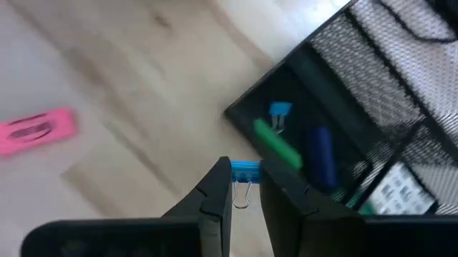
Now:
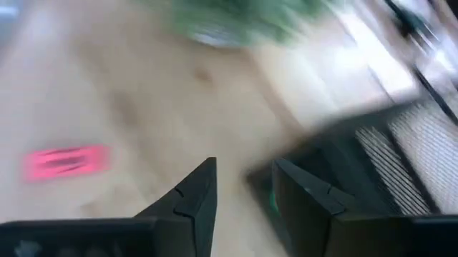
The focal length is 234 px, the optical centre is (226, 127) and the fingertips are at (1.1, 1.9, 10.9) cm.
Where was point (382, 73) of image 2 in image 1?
out of view
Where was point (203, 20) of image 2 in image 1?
out of view
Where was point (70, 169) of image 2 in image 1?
[38, 137]
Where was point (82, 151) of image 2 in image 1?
[48, 117]
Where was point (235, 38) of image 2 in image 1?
out of view
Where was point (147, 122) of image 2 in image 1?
[111, 77]
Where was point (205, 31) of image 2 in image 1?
out of view
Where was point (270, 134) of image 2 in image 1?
[240, 66]
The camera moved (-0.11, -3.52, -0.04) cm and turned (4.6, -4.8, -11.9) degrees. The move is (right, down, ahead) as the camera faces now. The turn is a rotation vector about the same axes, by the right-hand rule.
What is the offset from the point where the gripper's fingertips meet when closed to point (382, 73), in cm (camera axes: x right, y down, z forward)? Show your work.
Match in image 1: out of view, so can't triangulate
Depth by eye ~ 22.6 cm
Right of the camera ~ 15.2 cm
Down from the camera ~ -5.3 cm
From the fingertips = (right, down, depth) - fingertips = (15.2, -5.3, 22.6) - (1.1, 1.9, 10.9) = (14.1, -7.2, 11.7) cm
Between the fingers? no
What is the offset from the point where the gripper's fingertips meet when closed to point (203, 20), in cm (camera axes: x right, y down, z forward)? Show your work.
Match in image 1: out of view, so can't triangulate
Depth by eye ~ 19.1 cm
Right of the camera = (x - centre x) * depth / focal length = (203 - 226) * 19.1 / 234 = -1.9 cm
Down from the camera = (y - centre y) * depth / focal length = (20 - 127) * 19.1 / 234 = -8.7 cm
From the fingertips = (right, down, depth) - fingertips = (-1.9, -8.7, 19.1) - (1.1, 1.9, 10.9) = (-3.0, -10.6, 8.2) cm
Between the fingers? no
